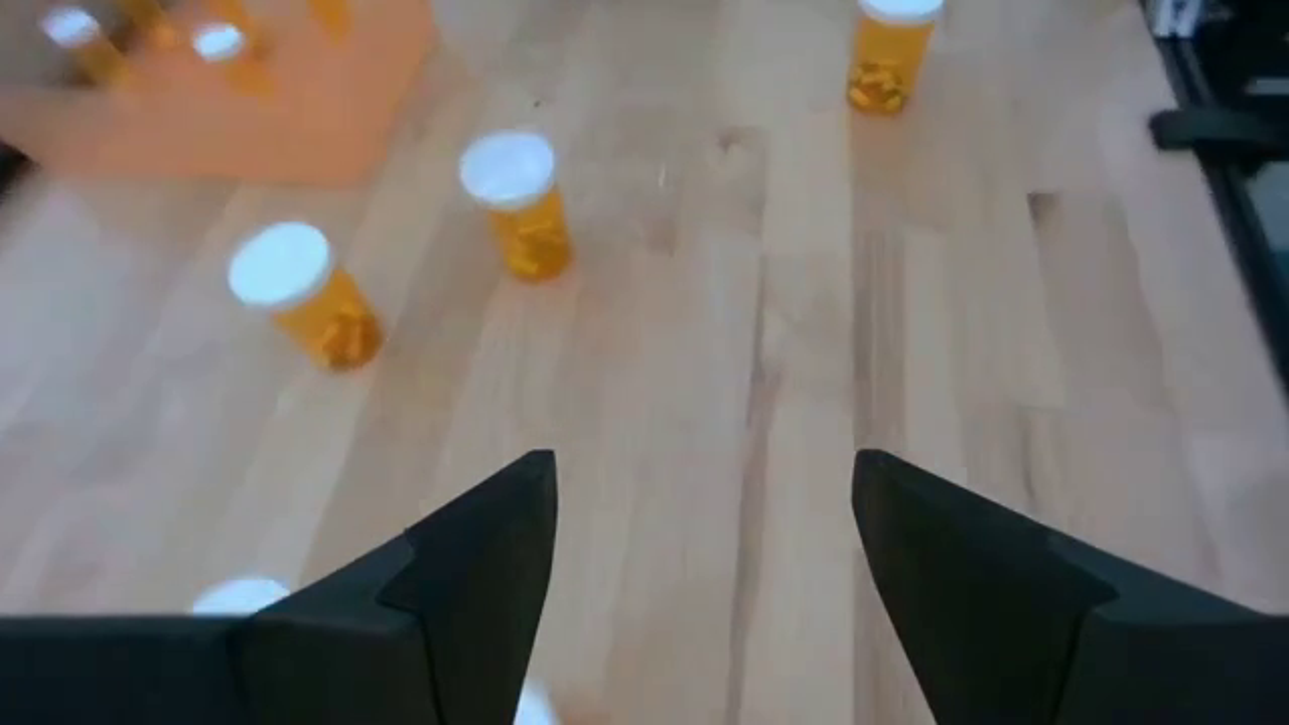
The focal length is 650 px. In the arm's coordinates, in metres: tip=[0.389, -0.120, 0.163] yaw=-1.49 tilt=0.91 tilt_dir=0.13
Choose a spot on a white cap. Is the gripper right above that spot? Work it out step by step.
White cap: pixel (508, 160)
Spot straight below the gripper: (703, 650)
Gap right in the picture ≈ -0.083 m
Gap up in the picture ≈ 0.203 m
Picture right, in the arm's axes = (cos(yaw), sin(yaw)) = (cos(-1.49), sin(-1.49)) = (0.081, -0.997)
Picture up, in the arm's axes = (-sin(yaw), cos(yaw)) = (0.997, 0.081)
Move = gap right × picture right + gap up × picture up = -0.083 × (0.081, -0.997) + 0.203 × (0.997, 0.081) = (0.196, 0.099) m
Target = tip + move = (0.389, -0.120) + (0.196, 0.099) = (0.585, -0.021) m
Distance to move = √(0.196² + 0.099²) = 0.220 m
Lined up (within 0.02 m)? 0.220 ≥ 0.02, so no
